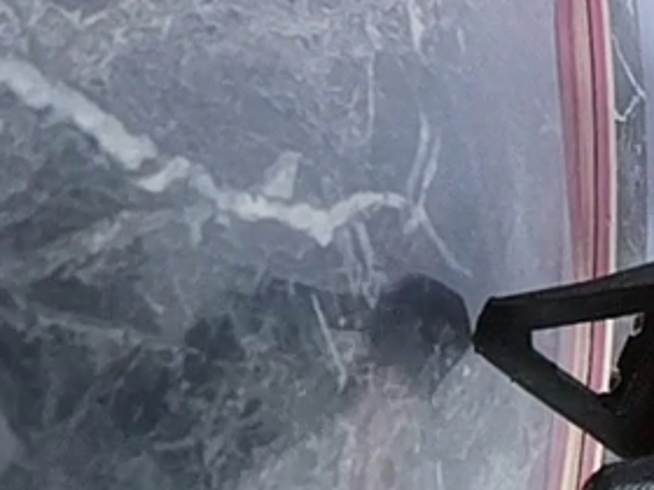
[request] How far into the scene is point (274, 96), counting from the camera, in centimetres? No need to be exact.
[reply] About 15 centimetres from the camera.
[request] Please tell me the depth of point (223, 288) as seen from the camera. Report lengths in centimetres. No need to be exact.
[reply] It's about 13 centimetres away.
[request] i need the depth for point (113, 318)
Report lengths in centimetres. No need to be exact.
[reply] Roughly 11 centimetres.
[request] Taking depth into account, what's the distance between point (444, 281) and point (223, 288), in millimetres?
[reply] It comes to 96 millimetres.
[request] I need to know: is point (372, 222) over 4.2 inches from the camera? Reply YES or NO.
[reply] YES
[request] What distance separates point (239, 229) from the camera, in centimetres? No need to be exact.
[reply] Estimated at 14 centimetres.
